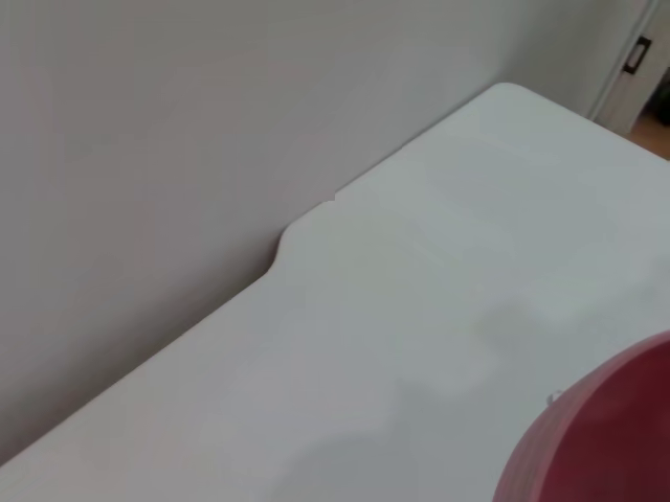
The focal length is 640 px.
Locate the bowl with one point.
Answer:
(603, 438)

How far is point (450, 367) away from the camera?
44.0cm

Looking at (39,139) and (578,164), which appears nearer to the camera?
(39,139)

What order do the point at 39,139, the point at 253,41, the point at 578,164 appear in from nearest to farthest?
the point at 39,139 → the point at 253,41 → the point at 578,164

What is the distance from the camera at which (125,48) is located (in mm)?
293

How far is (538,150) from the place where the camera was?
0.650 meters

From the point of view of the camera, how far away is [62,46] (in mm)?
267

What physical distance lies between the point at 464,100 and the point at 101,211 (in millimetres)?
462

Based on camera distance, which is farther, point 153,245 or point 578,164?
point 578,164

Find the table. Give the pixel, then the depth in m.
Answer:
(419, 313), 0.471 m

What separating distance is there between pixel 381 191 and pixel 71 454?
12.88 inches

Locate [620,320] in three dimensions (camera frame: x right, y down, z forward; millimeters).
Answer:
(224, 51, 495)

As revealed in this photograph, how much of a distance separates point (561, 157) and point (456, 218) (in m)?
0.167

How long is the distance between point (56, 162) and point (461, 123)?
1.512 ft

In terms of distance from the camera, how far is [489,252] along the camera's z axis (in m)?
0.529

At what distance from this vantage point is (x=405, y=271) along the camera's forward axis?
0.500 meters

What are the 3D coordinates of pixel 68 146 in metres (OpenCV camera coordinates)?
(-0.120, -0.050, 0.299)

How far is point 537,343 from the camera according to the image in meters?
0.466

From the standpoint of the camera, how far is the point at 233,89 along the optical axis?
37.0cm
